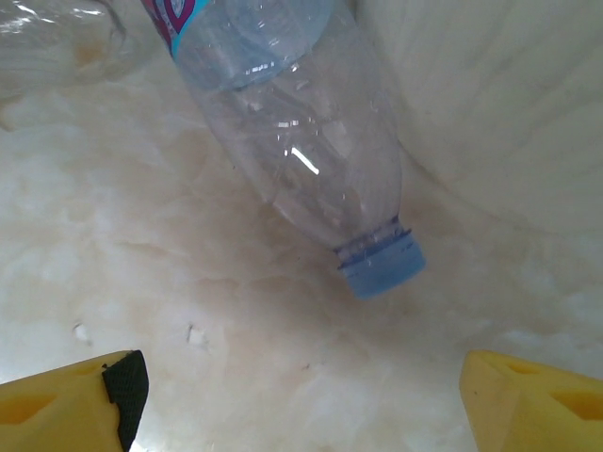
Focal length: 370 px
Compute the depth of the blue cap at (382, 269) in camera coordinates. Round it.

0.13 metres.

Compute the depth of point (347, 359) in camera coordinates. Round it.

0.17 metres.

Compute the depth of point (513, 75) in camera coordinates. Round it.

0.10 metres.

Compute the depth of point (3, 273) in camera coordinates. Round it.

0.17 metres.

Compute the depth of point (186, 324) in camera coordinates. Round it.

0.17 metres.

